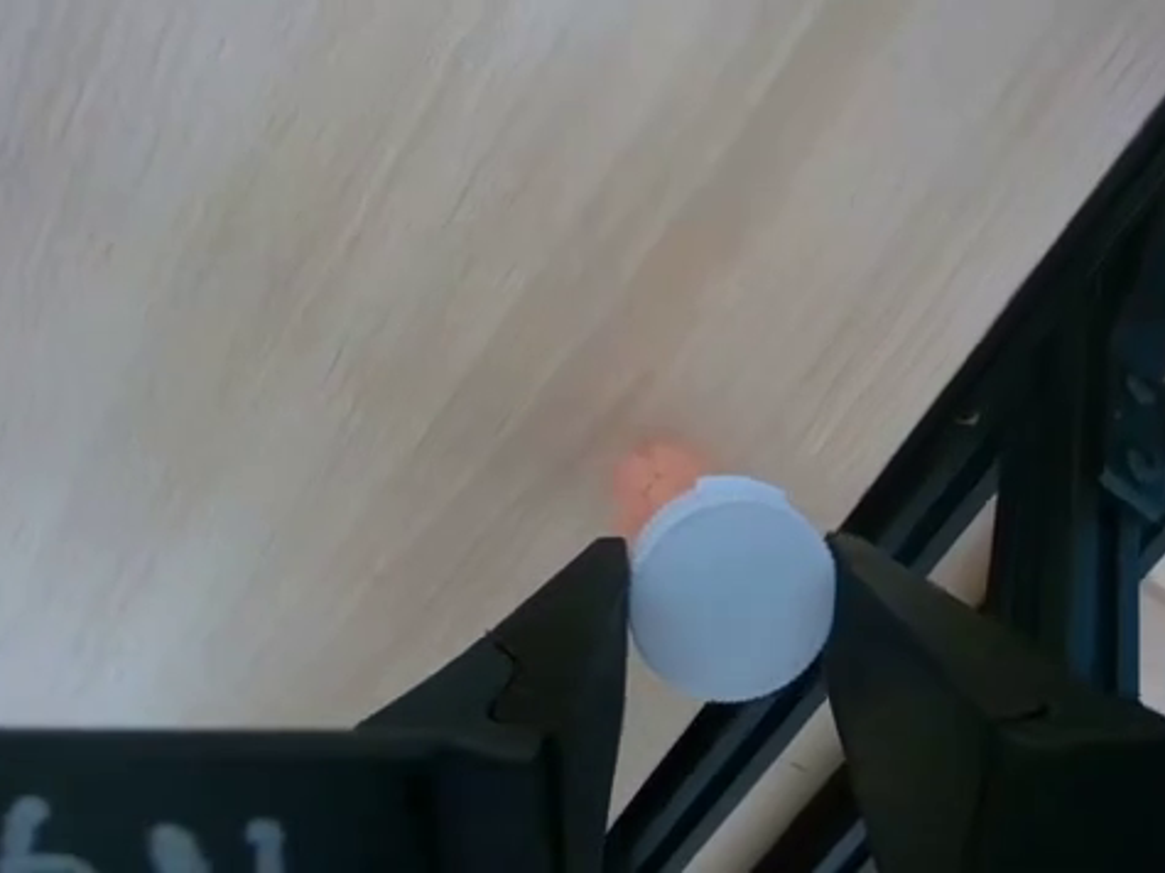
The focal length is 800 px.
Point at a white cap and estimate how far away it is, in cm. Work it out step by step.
Location: (734, 565)
Endpoints: (732, 476), (732, 700)
Apparent size = 700 - 476 = 224 px
True size: about 2.8 cm
Distance from the camera = focal length * true size / apparent size = 800 * 2.8 / 224 = 10.0 cm
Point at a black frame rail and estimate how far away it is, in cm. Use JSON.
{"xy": [1104, 435], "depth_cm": 16.0}
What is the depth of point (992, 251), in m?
0.15
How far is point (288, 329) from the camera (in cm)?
14.7
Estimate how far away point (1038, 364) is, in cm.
17.5
